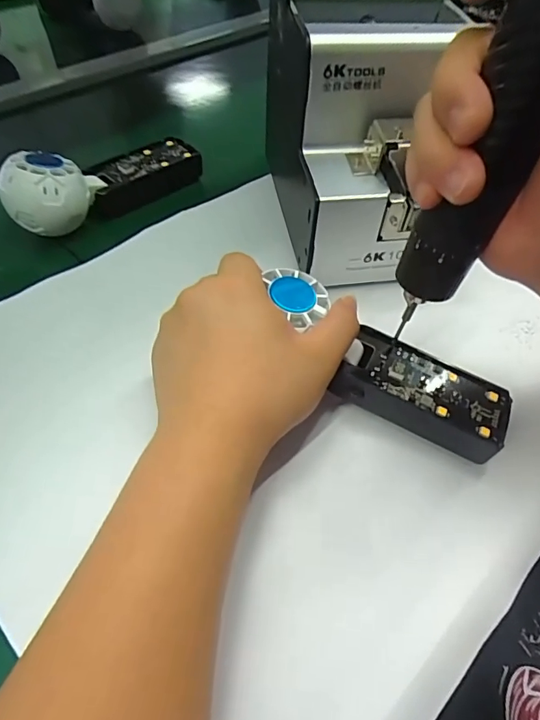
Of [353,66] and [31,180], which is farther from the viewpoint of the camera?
[31,180]

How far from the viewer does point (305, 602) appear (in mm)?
222

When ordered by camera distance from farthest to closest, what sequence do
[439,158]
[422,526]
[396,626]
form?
[422,526], [396,626], [439,158]

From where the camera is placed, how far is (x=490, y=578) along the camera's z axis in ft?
0.765

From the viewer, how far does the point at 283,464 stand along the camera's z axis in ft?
0.886

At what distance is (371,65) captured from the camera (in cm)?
28.5

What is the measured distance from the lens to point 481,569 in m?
0.234

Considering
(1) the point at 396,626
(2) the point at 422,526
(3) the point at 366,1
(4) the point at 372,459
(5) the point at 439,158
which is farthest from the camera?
(3) the point at 366,1

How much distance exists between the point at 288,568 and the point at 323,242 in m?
0.207

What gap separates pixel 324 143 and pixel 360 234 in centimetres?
6.5

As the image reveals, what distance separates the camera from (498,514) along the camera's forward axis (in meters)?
0.249

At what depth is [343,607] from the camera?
8.74 inches

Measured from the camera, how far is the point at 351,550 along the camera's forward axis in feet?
0.777

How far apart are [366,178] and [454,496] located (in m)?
0.205

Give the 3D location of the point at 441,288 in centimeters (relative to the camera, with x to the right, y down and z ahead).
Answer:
(8.6, -3.6, 23.2)

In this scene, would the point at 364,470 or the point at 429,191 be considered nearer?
the point at 429,191

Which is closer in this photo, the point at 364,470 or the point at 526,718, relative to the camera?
the point at 526,718

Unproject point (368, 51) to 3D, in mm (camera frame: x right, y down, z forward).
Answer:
(59, -184, 282)

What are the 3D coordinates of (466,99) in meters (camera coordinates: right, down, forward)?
(0.073, -0.097, 0.174)

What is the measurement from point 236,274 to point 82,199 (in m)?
0.197

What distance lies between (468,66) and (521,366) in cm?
20.6

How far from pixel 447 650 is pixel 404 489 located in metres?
0.078

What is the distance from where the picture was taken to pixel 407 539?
9.40 inches
